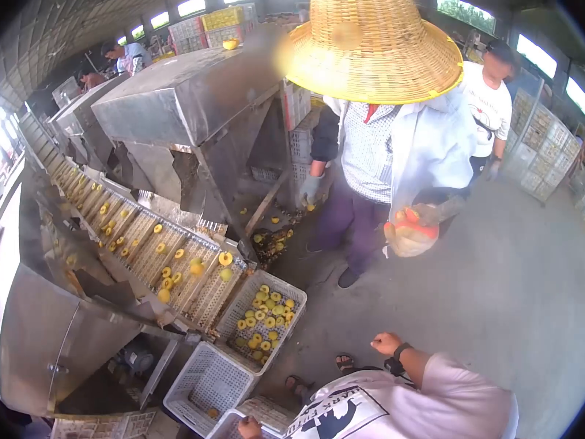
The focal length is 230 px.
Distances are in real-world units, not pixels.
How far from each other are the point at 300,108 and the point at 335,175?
472mm

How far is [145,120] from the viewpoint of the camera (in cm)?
64.9

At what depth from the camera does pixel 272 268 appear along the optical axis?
161.3 cm

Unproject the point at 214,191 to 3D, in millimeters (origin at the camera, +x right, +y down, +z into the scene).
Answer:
(-315, -113, 871)

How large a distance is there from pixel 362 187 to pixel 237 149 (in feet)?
1.772

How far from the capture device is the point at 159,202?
1200 mm

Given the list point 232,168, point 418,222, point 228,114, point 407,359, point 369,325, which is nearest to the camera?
point 418,222

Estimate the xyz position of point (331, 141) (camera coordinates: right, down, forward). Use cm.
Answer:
(15.2, -30.6, 84.1)

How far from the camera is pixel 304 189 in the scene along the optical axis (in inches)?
37.90

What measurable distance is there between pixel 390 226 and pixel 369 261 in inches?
36.01

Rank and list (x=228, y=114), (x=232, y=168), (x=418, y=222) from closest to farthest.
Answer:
1. (x=418, y=222)
2. (x=228, y=114)
3. (x=232, y=168)

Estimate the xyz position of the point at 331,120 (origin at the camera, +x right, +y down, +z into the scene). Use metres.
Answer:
(0.148, -0.378, 0.793)

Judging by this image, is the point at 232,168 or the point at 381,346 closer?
the point at 381,346

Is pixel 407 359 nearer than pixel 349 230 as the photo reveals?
Yes

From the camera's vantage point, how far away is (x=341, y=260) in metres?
1.422

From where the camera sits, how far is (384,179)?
2.020 ft

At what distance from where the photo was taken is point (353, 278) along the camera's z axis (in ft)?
4.499

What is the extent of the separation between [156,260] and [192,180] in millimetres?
527

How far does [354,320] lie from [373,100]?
132.8 centimetres

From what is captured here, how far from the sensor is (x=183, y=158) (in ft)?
2.705

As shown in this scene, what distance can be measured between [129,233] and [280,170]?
110.9 cm

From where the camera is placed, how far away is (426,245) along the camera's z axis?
0.369 meters
